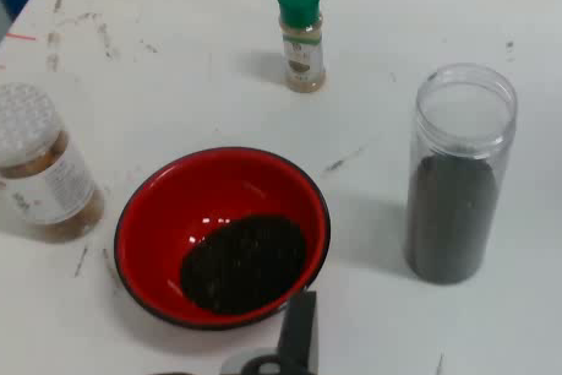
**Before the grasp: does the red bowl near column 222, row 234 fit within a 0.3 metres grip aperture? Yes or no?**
yes

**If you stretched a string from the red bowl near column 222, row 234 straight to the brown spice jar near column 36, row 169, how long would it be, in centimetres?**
14.3

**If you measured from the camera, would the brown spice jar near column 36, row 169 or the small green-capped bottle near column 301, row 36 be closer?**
brown spice jar

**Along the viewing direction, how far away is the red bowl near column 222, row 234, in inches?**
23.4

